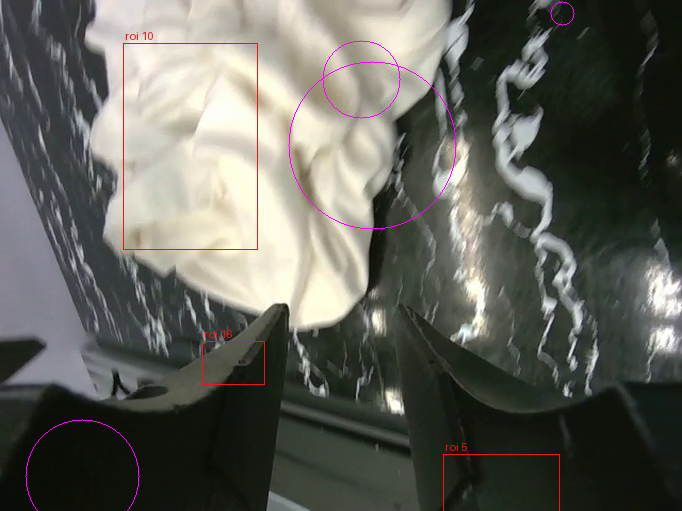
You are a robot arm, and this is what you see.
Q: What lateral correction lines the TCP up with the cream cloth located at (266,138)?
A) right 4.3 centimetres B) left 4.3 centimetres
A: B)
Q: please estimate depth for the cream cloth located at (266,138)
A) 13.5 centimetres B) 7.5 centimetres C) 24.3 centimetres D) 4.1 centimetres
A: C)
